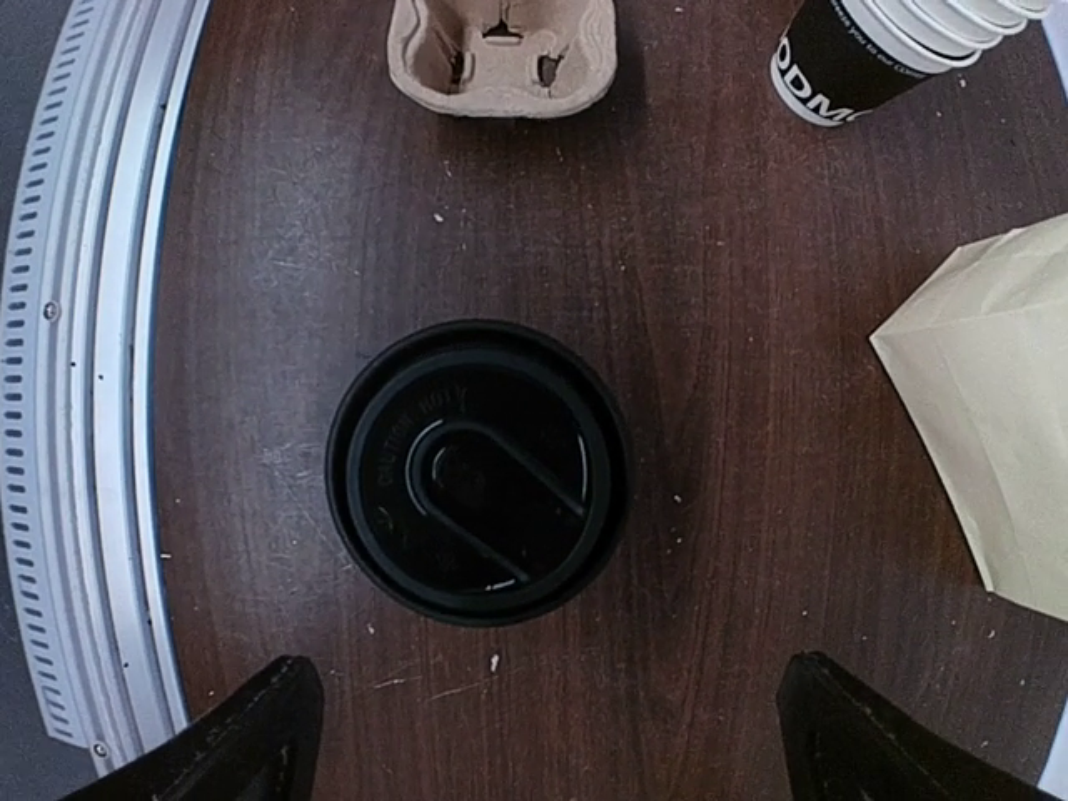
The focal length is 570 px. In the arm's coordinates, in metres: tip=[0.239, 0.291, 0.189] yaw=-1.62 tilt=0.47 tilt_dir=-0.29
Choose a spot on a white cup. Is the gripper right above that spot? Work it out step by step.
White cup: pixel (925, 29)
Where the gripper would land: (526, 608)
Gap right in the picture ≈ 0.168 m
Gap up in the picture ≈ 0.209 m
Picture right, in the arm's axes = (cos(yaw), sin(yaw)) = (cos(-1.62), sin(-1.62)) = (-0.049, -0.999)
Picture up, in the arm's axes = (-sin(yaw), cos(yaw)) = (0.999, -0.049)
Move = gap right · picture right + gap up · picture up = 0.168 · (-0.049, -0.999) + 0.209 · (0.999, -0.049) = (0.201, -0.178) m
Goal = tip + move = (0.239, 0.291) + (0.201, -0.178) = (0.440, 0.113) m
Distance to move = √(0.201² + (-0.178)²) = 0.268 m
Lined up (within 0.02 m)? 0.268 ≥ 0.02, so no
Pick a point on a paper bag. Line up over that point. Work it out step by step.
Paper bag: pixel (973, 351)
Where the gripper would land: (526, 608)
Gap right in the picture ≈ 0.213 m
Gap up in the picture ≈ 0.078 m
Picture right, in the arm's axes = (cos(yaw), sin(yaw)) = (cos(-1.62), sin(-1.62)) = (-0.049, -0.999)
Picture up, in the arm's axes = (-sin(yaw), cos(yaw)) = (0.999, -0.049)
Move = gap right · picture right + gap up · picture up = 0.213 · (-0.049, -0.999) + 0.078 · (0.999, -0.049) = (0.067, -0.217) m
Goal = tip + move = (0.239, 0.291) + (0.067, -0.217) = (0.306, 0.074) m
Distance to move = √(0.067² + (-0.217)²) = 0.227 m
Lined up to begin with (within 0.02 m)? 0.227 ≥ 0.02, so no
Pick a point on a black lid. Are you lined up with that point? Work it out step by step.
Black lid: pixel (476, 454)
Where the gripper would land: (526, 608)
Gap right in the picture ≈ -0.012 m
Gap up in the picture ≈ 0.042 m
Picture right, in the arm's axes = (cos(yaw), sin(yaw)) = (cos(-1.62), sin(-1.62)) = (-0.049, -0.999)
Picture up, in the arm's axes = (-sin(yaw), cos(yaw)) = (0.999, -0.049)
Move = gap right · picture right + gap up · picture up = -0.012 · (-0.049, -0.999) + 0.042 · (0.999, -0.049) = (0.043, 0.010) m
Goal = tip + move = (0.239, 0.291) + (0.043, 0.010) = (0.282, 0.301) m
Distance to move = √(0.043² + 0.010²) = 0.044 m
Lined up (within 0.02 m)? 0.044 ≥ 0.02, so no
